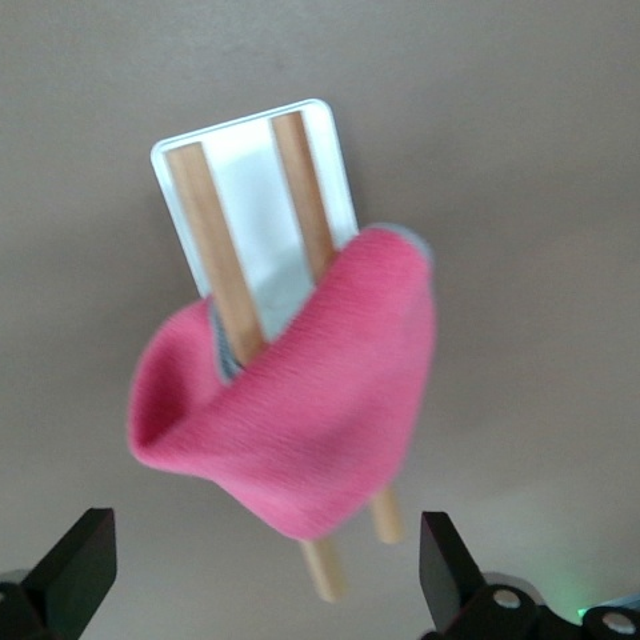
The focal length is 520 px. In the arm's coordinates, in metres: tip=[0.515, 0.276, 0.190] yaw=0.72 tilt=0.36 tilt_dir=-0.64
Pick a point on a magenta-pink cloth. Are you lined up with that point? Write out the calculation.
Magenta-pink cloth: pixel (308, 430)
Going straight down, the gripper lands at: (266, 427)
Offset right in the picture ≈ 0.017 m
Offset up in the picture ≈ -0.006 m
Picture right, in the arm's axes = (cos(yaw), sin(yaw)) = (cos(0.72), sin(0.72)) = (0.752, 0.659)
Picture up, in the arm's axes = (-sin(yaw), cos(yaw)) = (-0.659, 0.752)
Move = offset right · picture right + offset up · picture up = 0.017 · (0.752, 0.659) + (-0.006) · (-0.659, 0.752) = (0.017, 0.007) m
Target = tip + move = (0.515, 0.276) + (0.017, 0.007) = (0.532, 0.283) m
Distance to move = √(0.017² + 0.007²) = 0.018 m
Lined up (within 0.02 m)? 0.018 < 0.02, so yes
